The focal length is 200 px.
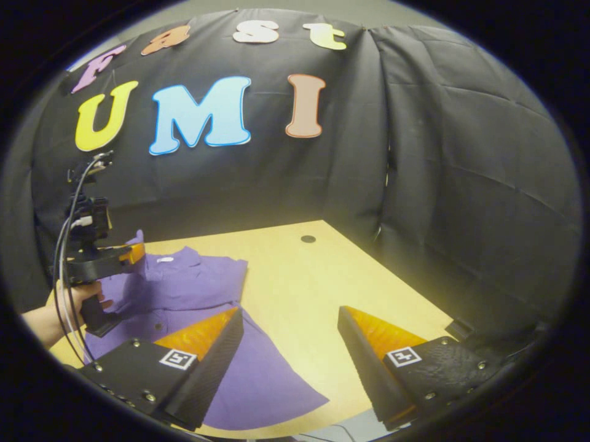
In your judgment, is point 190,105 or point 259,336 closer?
point 259,336

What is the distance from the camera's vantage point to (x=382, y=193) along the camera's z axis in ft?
2.483

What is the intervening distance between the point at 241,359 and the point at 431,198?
29.34 inches

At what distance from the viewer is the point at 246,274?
0.467 meters

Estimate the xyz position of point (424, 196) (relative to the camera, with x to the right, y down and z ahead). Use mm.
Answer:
(467, -104, 594)

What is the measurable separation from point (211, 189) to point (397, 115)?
0.767 metres

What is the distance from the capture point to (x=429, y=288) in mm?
608

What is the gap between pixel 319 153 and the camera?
714 mm

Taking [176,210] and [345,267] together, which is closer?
[345,267]

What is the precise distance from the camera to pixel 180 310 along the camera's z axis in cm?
31.4

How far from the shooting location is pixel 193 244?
59.5cm

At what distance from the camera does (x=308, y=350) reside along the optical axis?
273mm

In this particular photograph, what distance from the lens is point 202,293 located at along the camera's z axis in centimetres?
35.4

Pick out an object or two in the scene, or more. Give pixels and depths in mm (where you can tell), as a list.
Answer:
- shirt (203, 282): 402 mm
- hem (270, 393)

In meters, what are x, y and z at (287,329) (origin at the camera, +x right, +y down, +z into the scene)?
(-0.012, 0.231, 0.319)

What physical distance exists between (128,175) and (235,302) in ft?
1.937

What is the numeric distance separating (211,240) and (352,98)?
32.26 inches

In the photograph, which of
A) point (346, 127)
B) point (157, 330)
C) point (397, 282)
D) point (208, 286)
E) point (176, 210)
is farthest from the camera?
point (346, 127)
